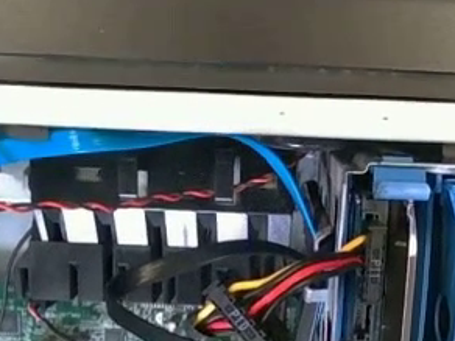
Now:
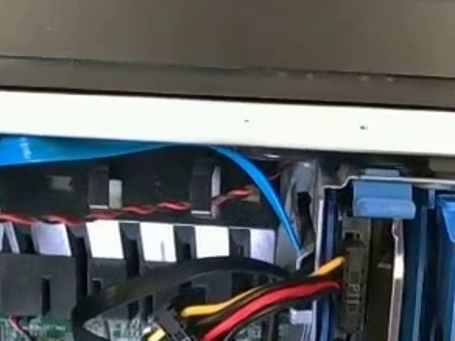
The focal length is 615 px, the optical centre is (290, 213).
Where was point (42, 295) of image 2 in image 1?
[70, 280]
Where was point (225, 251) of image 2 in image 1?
[243, 235]
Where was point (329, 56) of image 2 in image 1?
[356, 55]
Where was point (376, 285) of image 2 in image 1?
[394, 261]
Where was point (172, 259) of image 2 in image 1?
[194, 244]
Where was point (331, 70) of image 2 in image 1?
[357, 67]
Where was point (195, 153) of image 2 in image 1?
[218, 144]
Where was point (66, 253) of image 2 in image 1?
[93, 240]
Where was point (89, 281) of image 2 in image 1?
[115, 266]
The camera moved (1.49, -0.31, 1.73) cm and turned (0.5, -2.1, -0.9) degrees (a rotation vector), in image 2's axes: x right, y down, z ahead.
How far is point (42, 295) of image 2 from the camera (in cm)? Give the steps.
In image 1: (70, 280)
Lens distortion: small
Corrected for the turn = (70, 280) rotated by (-0.5, 2.1, 0.9) degrees = (94, 281)
Parallax in x = 94 − 42 = 52 px
Pixels from centre = 94 − 290 = -196 px
Depth = (focal length × move right − pixels from centre × move ahead) ÷ parallax = (615 × 1.49 − (-196) × 1.73) ÷ 52 = (916.35 − (-339.08)) ÷ 52 = 1255.43 ÷ 52 = 24.1 cm
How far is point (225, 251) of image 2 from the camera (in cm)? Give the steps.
In image 1: (243, 235)
Lens distortion: small
Corrected for the turn = (243, 235) rotated by (-0.5, 2.1, 0.9) degrees = (265, 240)
Parallax in x = 265 − 225 = 40 px
Pixels from centre = 265 − 290 = -25 px
Depth = (focal length × move right − pixels from centre × move ahead) ÷ parallax = (615 × 1.49 − (-25) × 1.73) ÷ 40 = (916.35 − (-43.25)) ÷ 40 = 959.6 ÷ 40 = 24.0 cm
